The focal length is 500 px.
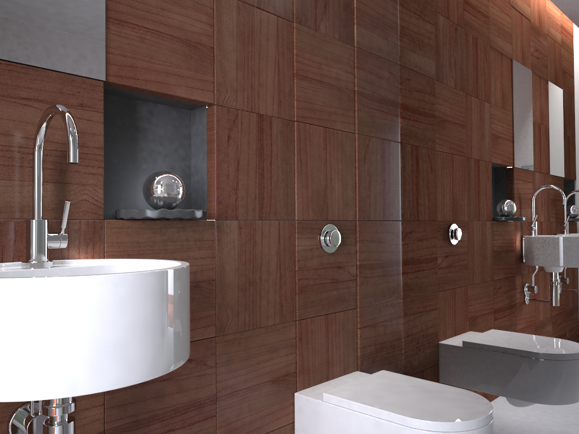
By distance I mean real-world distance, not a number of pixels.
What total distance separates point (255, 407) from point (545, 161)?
121 centimetres

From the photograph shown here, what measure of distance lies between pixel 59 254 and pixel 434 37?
1.56 m

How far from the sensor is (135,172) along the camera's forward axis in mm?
1331

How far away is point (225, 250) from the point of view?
1394 millimetres

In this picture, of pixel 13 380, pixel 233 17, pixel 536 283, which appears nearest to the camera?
pixel 13 380

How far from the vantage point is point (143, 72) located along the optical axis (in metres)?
1.22

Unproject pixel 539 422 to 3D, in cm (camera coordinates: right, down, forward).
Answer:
(83, 68, 166)

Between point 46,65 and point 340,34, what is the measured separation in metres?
1.05

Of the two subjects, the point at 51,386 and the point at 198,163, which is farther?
the point at 198,163

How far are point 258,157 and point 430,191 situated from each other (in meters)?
0.79

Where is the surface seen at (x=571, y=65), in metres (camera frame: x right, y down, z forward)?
(0.90, -0.48, 1.60)

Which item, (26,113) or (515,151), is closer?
(26,113)

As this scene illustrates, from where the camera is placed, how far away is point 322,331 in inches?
66.0

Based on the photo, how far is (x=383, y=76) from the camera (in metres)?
1.95

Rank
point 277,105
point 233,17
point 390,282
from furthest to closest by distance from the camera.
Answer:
point 390,282 > point 277,105 > point 233,17

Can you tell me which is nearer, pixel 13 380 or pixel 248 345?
pixel 13 380

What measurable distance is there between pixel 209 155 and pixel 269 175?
21 centimetres

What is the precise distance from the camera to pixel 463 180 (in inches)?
72.8

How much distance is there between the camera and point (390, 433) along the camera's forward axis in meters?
1.33

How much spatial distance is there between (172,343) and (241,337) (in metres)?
0.64

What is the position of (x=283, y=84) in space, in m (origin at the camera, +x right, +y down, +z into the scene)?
(-0.02, -0.42, 1.57)

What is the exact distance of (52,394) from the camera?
68 cm

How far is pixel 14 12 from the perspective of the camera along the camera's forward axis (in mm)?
1015
